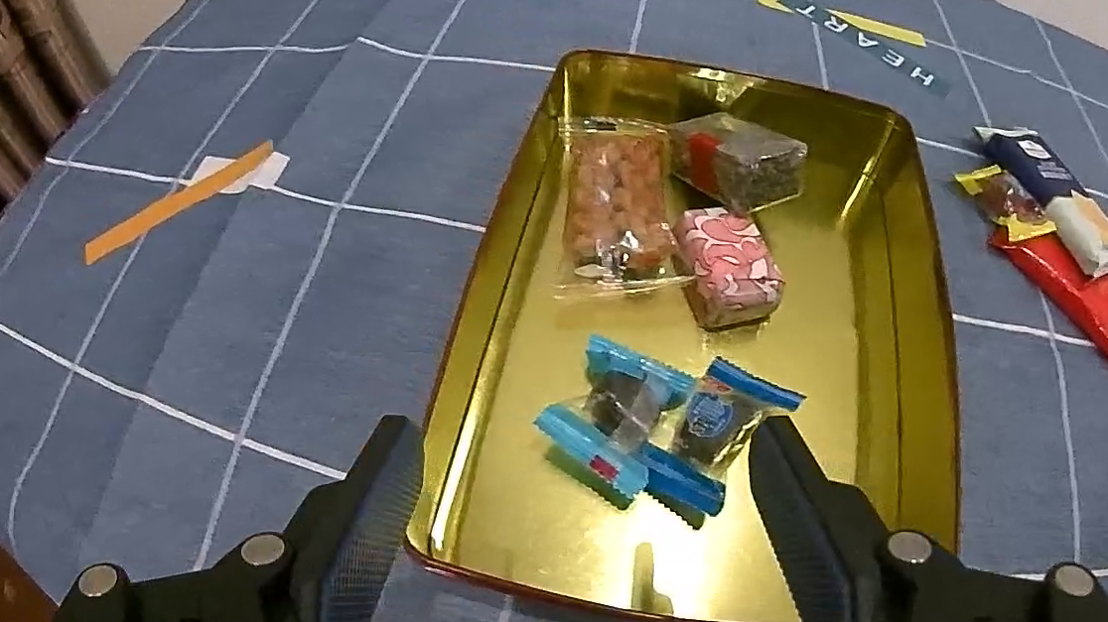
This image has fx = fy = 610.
To grasp the pink packet located at x=731, y=266, what opening width is needed?
Answer:
about 1.4 inches
What is the Euclidean distance between the pink packet located at x=731, y=266 and the gold tin located at x=919, y=291?
Answer:
about 3.3 inches
What is the maximum extent of the pink packet located at x=731, y=266?
Answer:
about 2.0 inches
How far off is the red packet located at x=1073, y=281 from the dark packet located at x=751, y=162?
Answer:
about 8.0 inches
